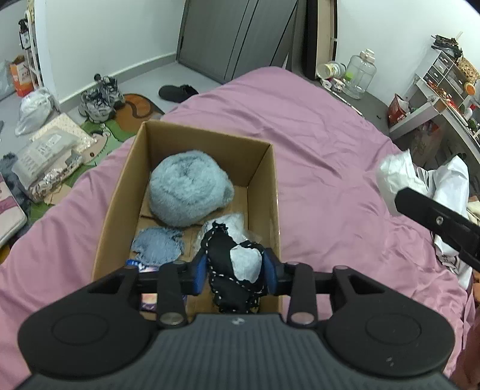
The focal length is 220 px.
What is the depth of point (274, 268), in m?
0.107
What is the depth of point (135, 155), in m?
0.212
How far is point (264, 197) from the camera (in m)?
0.243
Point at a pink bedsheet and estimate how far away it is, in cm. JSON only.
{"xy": [335, 218], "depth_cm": 33.4}
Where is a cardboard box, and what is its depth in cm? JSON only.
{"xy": [247, 160], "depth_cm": 27.3}
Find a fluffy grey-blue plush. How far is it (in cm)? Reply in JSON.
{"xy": [189, 186], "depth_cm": 22.3}
